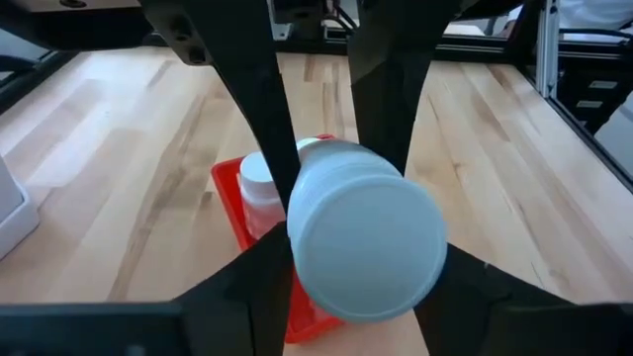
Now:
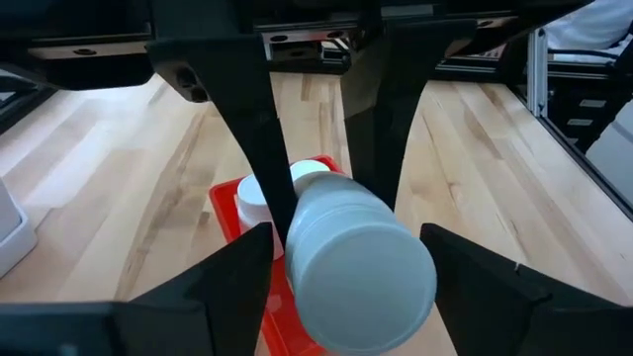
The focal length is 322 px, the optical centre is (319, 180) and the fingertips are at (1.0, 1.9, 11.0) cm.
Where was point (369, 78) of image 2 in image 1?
[379, 36]
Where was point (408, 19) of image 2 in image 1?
out of view
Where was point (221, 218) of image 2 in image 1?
[223, 196]
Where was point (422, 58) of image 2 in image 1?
[436, 12]
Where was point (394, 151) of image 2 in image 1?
[404, 112]
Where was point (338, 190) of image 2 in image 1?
[343, 151]
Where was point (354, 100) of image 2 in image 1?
[362, 62]
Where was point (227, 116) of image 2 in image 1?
[227, 72]
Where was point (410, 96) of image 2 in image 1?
[423, 52]
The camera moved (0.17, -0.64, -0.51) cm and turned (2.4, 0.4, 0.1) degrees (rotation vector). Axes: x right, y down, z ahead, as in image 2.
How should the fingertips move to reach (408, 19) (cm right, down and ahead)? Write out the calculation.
Same point in image 1: out of view, so can't triangulate
Depth ≈ 9.8 cm
Right of the camera = (x − centre x) × depth / focal length = (408 − 319) × 9.8 / 322 = 2.7 cm
Down from the camera = (y − centre y) × depth / focal length = (19 − 180) × 9.8 / 322 = -4.9 cm
Offset = (right, down, depth) − fingertips = (2.7, -4.9, 9.8) − (1.0, 1.9, 11.0) = (1.7, -6.8, -1.2) cm
Would the fingertips close on that exact spot? no
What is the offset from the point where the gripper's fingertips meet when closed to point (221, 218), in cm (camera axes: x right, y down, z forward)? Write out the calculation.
Same point in image 1: (223, 196)
Lens distortion: small
With the camera's turn undone = (223, 196) rotated by (-2.4, -0.4, -0.1) degrees = (220, 210)
Parallax in y = 210 − 218 = -8 px, too small to triangulate
Depth ≈ 24.8 cm
Right of the camera = (x − centre x) × depth / focal length = (221 − 319) × 24.8 / 322 = -7.5 cm
Down from the camera = (y − centre y) × depth / focal length = (218 − 180) × 24.8 / 322 = 2.9 cm
Offset = (right, down, depth) − fingertips = (-7.5, 2.9, 24.8) − (1.0, 1.9, 11.0) = (-8.5, 1.0, 13.8) cm
Would the fingertips close on that exact spot? no
